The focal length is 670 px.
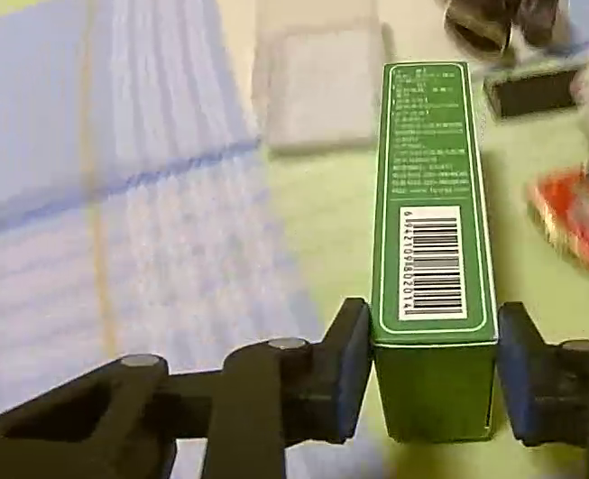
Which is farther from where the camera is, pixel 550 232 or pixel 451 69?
pixel 550 232

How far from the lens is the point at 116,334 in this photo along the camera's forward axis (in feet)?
0.79

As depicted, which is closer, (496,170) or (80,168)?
(496,170)

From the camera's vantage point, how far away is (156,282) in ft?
0.83

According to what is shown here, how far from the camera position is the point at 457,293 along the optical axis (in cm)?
15.1

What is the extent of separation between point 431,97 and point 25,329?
0.17m

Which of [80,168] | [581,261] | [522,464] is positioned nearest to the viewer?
[522,464]

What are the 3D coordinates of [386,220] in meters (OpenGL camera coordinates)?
(0.023, 0.005, -0.169)

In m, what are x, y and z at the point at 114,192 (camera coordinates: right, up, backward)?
(-0.078, 0.018, -0.283)

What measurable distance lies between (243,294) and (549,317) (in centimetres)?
10.8

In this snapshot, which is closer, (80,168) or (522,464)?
(522,464)

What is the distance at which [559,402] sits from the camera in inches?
3.94

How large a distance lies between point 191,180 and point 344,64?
3.74 inches

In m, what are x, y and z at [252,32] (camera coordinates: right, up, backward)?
(-0.024, 0.106, -0.339)

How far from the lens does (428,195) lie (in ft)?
0.56

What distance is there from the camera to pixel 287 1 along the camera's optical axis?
35.2 cm

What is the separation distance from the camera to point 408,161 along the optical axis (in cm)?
18.2

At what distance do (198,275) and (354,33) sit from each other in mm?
154

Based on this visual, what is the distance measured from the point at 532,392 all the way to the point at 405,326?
4.7cm

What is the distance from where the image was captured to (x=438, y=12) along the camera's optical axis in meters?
0.33

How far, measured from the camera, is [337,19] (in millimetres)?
337

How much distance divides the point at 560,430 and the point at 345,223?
16.3 cm

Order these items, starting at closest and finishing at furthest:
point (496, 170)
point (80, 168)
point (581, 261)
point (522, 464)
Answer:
1. point (522, 464)
2. point (581, 261)
3. point (496, 170)
4. point (80, 168)
